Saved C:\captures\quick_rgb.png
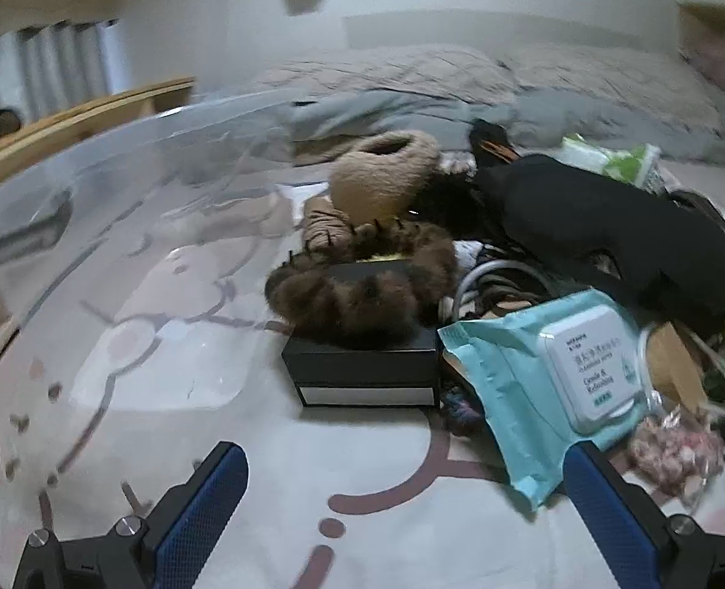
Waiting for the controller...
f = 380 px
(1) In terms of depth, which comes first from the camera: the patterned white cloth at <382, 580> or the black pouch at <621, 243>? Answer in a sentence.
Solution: Between the black pouch at <621, 243> and the patterned white cloth at <382, 580>, the nearer to the camera turns out to be the patterned white cloth.
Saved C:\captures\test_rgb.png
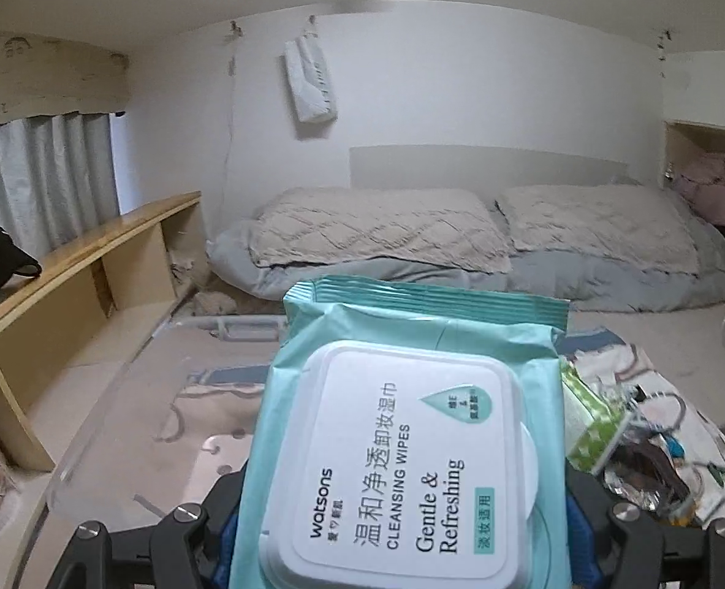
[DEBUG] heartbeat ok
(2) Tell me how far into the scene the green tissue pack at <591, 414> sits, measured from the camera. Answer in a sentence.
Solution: The camera sees the green tissue pack at <591, 414> at a depth of 39.9 centimeters.
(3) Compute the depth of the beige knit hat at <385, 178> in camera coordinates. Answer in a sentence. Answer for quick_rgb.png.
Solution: From where the picture was taken, the beige knit hat at <385, 178> is about 39.6 centimeters away.
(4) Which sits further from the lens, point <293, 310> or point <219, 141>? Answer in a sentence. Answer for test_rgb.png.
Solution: Comparing point <293, 310> and point <219, 141>, the more distant object is point <219, 141>.
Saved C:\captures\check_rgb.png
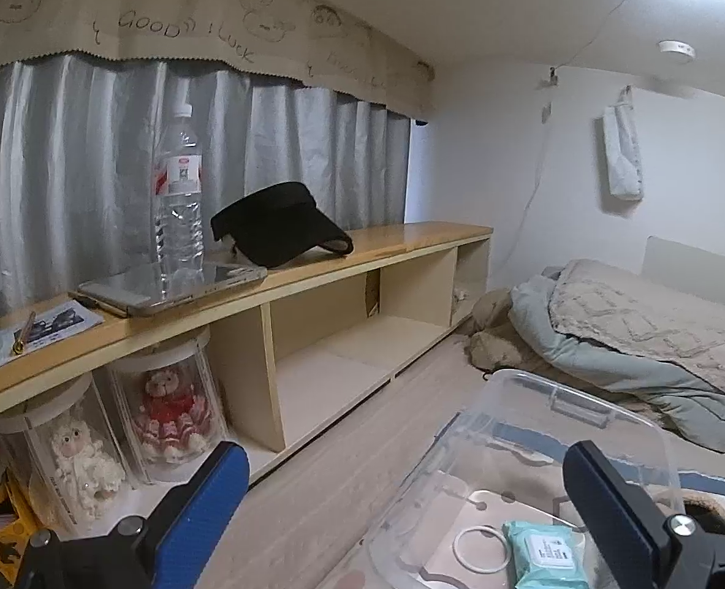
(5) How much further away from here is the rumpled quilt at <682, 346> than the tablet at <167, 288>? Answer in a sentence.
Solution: Relative to the tablet at <167, 288>, the rumpled quilt at <682, 346> is further back by 26.8 centimeters.
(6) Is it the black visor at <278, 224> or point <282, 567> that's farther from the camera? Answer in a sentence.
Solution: Depth comparison of the black visor at <278, 224> and point <282, 567>: the farther is the black visor at <278, 224>.
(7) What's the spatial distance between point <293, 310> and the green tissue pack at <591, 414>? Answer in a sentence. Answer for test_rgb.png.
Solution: The green tissue pack at <591, 414> lies at a distance from point <293, 310> of about 44.3 centimeters.
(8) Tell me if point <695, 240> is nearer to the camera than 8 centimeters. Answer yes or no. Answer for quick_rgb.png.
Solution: no
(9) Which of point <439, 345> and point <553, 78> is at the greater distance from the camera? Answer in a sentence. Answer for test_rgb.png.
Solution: Of point <439, 345> and point <553, 78>, the more remote from the camera is point <553, 78>.
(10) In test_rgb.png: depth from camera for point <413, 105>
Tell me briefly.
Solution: Measured from the camera, point <413, 105> is 120.0 centimeters away.
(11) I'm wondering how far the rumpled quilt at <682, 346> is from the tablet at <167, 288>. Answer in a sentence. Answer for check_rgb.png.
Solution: The tablet at <167, 288> and the rumpled quilt at <682, 346> sit about 103.0 centimeters from each other.
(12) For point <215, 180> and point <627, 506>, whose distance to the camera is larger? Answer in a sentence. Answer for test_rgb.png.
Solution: Of point <215, 180> and point <627, 506>, the more distant from the viewpoint is point <215, 180>.
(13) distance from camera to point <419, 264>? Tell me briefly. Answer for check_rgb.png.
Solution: The distance between the lens and point <419, 264> is 111.1 centimeters.
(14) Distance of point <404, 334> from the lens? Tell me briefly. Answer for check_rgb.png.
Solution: Point <404, 334> has a depth from the camera of 105.3 centimeters.
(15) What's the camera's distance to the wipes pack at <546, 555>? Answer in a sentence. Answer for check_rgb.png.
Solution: The range from the camera to the wipes pack at <546, 555> is 34.2 centimeters.
